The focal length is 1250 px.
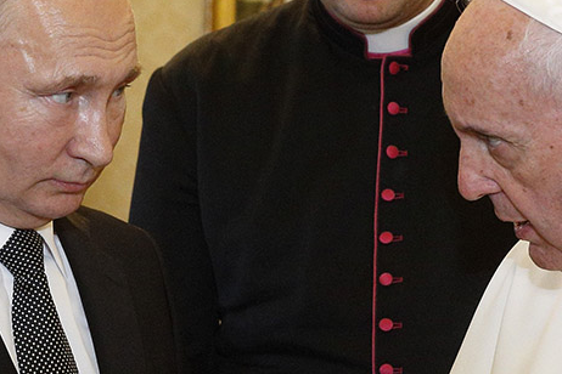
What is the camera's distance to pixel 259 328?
2.52m

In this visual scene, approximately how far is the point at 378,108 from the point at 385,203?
0.68 feet

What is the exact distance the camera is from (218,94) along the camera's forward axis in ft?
8.78

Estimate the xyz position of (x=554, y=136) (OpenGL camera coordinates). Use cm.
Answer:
(37, 7, -169)

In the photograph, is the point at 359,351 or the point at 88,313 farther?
the point at 359,351

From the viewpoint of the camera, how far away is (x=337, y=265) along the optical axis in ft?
8.25

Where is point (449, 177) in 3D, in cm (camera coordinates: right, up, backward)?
(34, 2, -254)

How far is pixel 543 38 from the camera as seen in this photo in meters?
1.69

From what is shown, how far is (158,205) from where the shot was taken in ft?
8.71

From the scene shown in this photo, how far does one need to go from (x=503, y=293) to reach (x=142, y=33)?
6471 mm

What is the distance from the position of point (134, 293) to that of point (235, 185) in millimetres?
614

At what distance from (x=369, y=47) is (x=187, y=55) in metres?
0.41

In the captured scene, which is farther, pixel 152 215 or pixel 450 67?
pixel 152 215

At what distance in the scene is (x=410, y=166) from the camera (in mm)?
2542

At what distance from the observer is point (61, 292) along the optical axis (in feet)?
6.38

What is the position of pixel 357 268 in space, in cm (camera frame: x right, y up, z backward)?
(15, -17, -251)

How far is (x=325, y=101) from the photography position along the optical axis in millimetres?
2624

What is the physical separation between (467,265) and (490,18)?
0.83 metres

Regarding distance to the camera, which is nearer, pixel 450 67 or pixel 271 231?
pixel 450 67

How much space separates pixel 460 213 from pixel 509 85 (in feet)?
2.72

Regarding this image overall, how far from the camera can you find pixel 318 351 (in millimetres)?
2488
